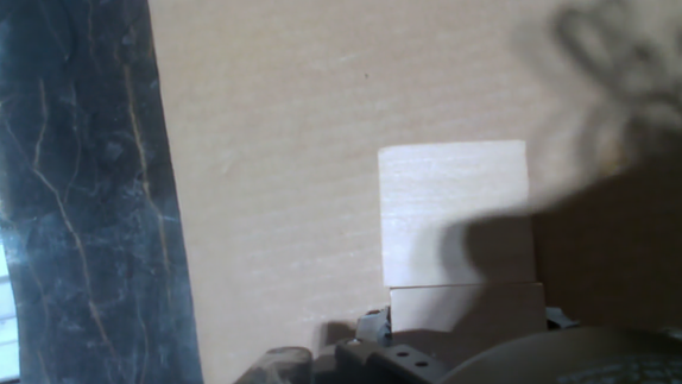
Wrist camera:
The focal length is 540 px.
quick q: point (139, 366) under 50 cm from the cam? yep
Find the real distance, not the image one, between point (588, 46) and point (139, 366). roughly 24 cm
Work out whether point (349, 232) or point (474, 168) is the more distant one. point (349, 232)
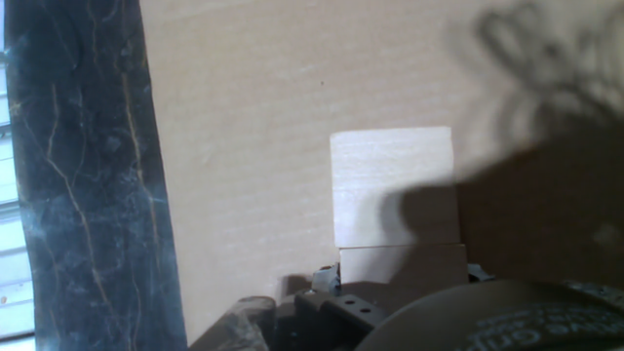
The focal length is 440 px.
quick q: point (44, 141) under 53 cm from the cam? yep
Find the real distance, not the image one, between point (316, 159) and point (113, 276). roughly 12 cm
